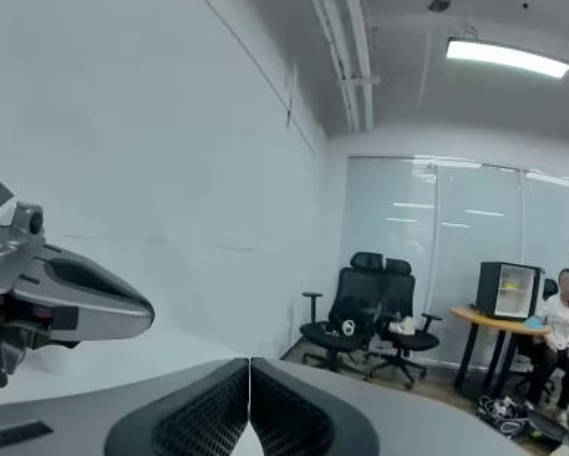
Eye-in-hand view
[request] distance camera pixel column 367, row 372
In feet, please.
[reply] around 6 ft
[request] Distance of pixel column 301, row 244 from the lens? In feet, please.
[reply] around 7 ft
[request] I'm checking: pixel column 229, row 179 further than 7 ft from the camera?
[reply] no
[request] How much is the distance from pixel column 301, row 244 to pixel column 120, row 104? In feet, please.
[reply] around 6 ft
